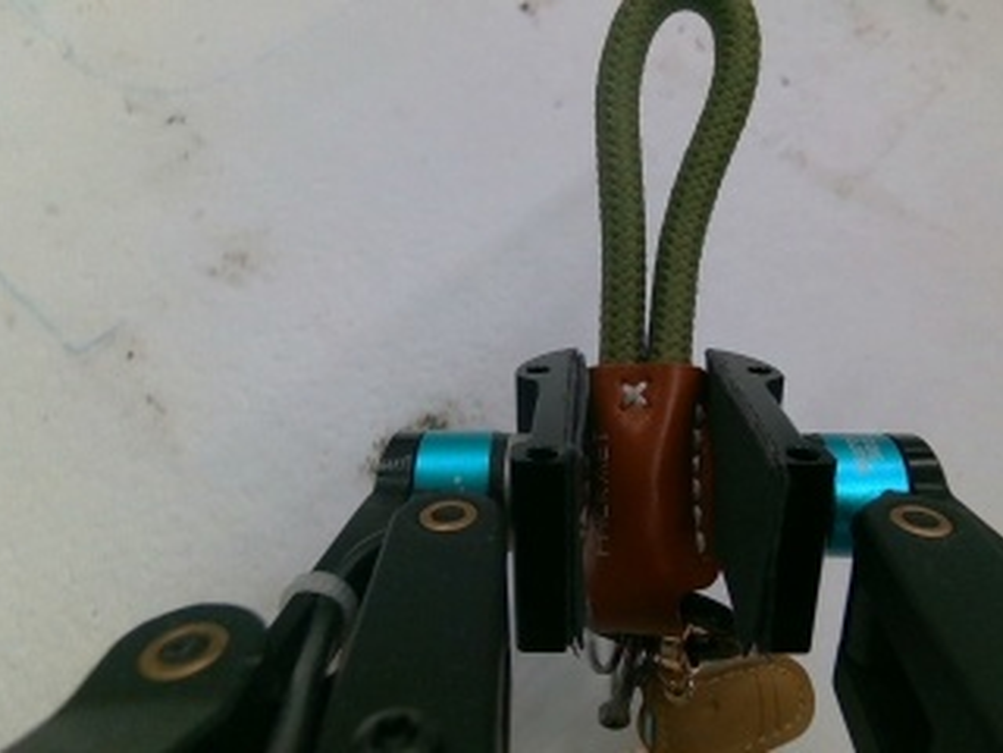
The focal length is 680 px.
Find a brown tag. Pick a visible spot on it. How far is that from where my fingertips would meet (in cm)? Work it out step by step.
Where the fingertips would meet: pixel (634, 421), depth ≈ 11.4 cm
Brown tag: pixel (647, 506), depth ≈ 9.5 cm
Forward = object depth - fingertip depth = 9.5 - 11.4 = -1.9 cm
Right of the fingertips ≈ 0.0 cm
Down from the fingertips ≈ 1.1 cm
Total distance = √(forward² + right² + down²) = √((-1.9)² + 0.0² + 1.1²) = 2.2 cm
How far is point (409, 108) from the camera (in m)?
0.206
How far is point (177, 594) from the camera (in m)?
0.146
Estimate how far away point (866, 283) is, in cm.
19.1
